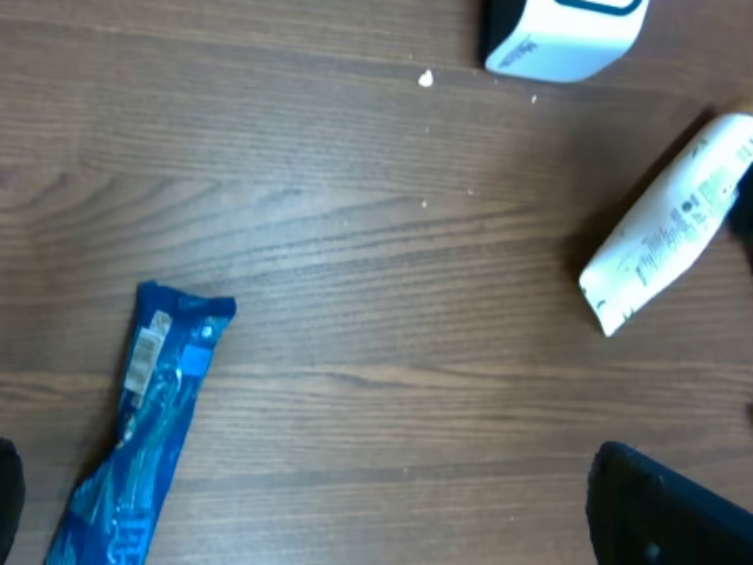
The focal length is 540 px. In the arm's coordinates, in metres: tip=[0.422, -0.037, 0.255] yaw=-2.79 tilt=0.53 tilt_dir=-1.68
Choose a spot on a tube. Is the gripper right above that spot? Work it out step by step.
Tube: at (657, 242)
Where the gripper would land: (199, 341)
Error right in the image ≈ 0.327 m
Error up in the image ≈ 0.065 m
Image right, in the arm's axes = (cos(yaw), sin(yaw)) = (cos(-2.79), sin(-2.79)) = (-0.939, -0.344)
Image up, in the arm's axes = (-sin(yaw), cos(yaw)) = (0.344, -0.939)
Move = error right · image right + error up · image up = 0.327 · (-0.939, -0.344) + 0.065 · (0.344, -0.939) = (-0.285, -0.174) m
New position = tip + move = (0.422, -0.037) + (-0.285, -0.174) = (0.137, -0.211) m
Length of the move = √((-0.285)² + (-0.174)²) = 0.334 m
Lined up (within 0.02 m)? 0.334 ≥ 0.02, so no
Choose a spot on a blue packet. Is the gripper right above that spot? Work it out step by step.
Blue packet: at (99, 550)
Where the gripper would land: (199, 341)
Error right in the image ≈ -0.056 m
Error up in the image ≈ -0.121 m
Image right, in the arm's axes = (cos(yaw), sin(yaw)) = (cos(-2.79), sin(-2.79)) = (-0.939, -0.344)
Image up, in the arm's axes = (-sin(yaw), cos(yaw)) = (0.344, -0.939)
Move = error right · image right + error up · image up = -0.056 · (-0.939, -0.344) + (-0.121) · (0.344, -0.939) = (0.011, 0.133) m
New position = tip + move = (0.422, -0.037) + (0.011, 0.133) = (0.433, 0.096) m
Length of the move = √(0.011² + 0.133²) = 0.133 m
Lined up (within 0.02 m)? 0.133 ≥ 0.02, so no
